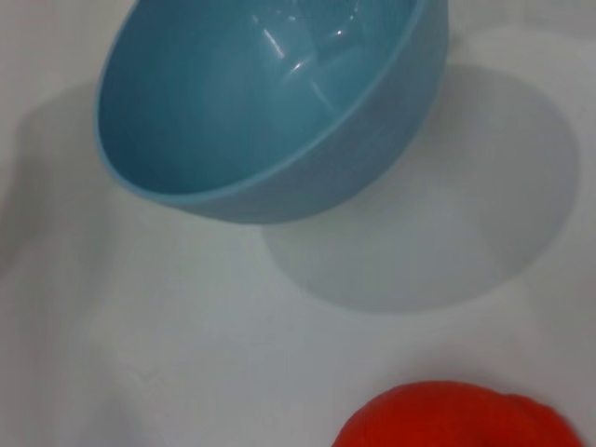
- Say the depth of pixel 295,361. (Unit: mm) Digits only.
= 238
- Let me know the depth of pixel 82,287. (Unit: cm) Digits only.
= 30.0
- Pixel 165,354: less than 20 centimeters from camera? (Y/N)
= N
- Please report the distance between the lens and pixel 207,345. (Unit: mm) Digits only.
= 256
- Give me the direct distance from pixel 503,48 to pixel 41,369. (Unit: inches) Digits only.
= 11.1
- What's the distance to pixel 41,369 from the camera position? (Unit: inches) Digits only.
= 11.1
